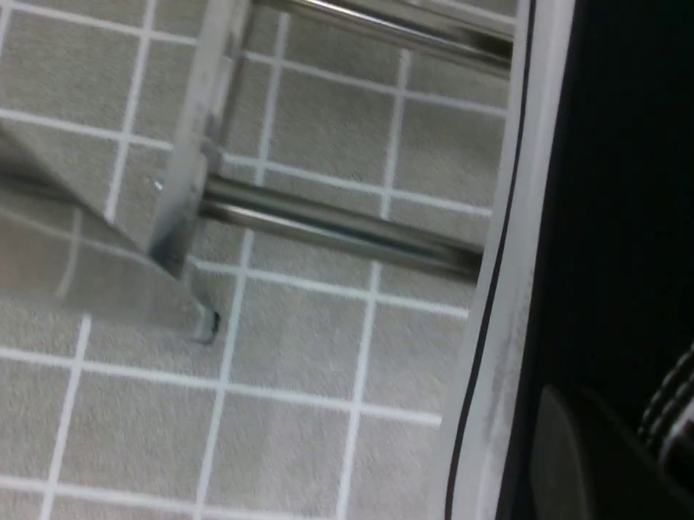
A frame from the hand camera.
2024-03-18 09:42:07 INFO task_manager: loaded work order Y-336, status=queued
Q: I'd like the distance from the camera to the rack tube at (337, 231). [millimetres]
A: 245 millimetres.
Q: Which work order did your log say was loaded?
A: Work order Y-336
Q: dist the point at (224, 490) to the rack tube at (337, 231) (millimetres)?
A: 100 millimetres.
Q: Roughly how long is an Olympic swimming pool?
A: An Olympic swimming pool is 50 metres long.
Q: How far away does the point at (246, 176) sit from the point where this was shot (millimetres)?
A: 243 millimetres.
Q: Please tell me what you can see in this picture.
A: A shiny metal frame with bars sits over a grey tiled surface with white lines, beside a pale strip with a black line and a dark area on the right.
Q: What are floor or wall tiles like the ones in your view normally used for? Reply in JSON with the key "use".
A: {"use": "covering a floor or wall with a hard, easy-to-clean surface"}
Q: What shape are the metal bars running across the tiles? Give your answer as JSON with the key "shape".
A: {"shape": "long, straight cylinder"}
